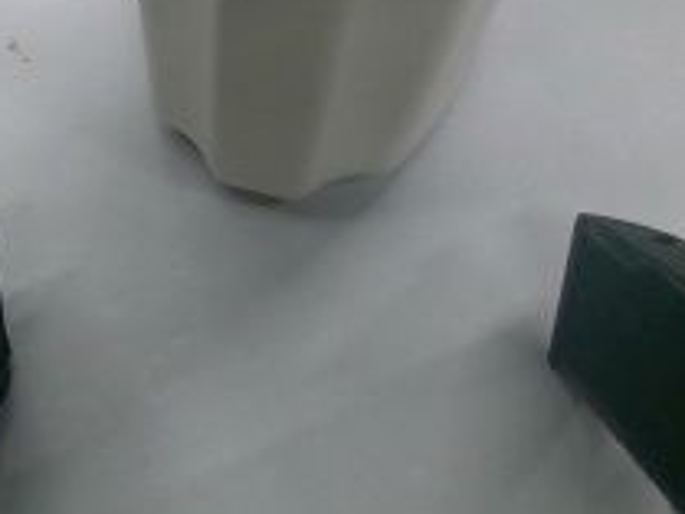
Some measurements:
Question: The surface at <437, 44> or the surface at <506, 299>: which one is nearer the camera?
Answer: The surface at <437, 44>.

Question: Taking the surface at <250, 18> as the reference, how far behind it is the surface at <647, 207> in depth?
Answer: 4.2 centimetres.

Question: From the camera's point of view, is the surface at <129, 211> more than 5 centimetres away? Answer yes or no.
Answer: Yes.

Question: Could you estimate how far the surface at <335, 220> is from the camera?
Answer: 11.6 centimetres.

Question: Need depth of the surface at <496, 463> from the camera.
Answer: 10.4 centimetres.

